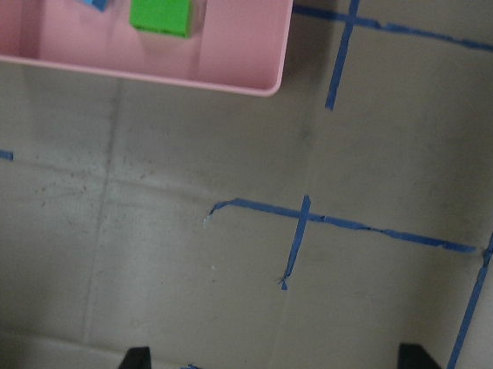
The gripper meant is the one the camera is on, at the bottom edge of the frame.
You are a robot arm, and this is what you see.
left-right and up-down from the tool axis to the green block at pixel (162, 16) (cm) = left 10.1 / up 24.2
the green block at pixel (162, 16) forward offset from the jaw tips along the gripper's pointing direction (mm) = 305
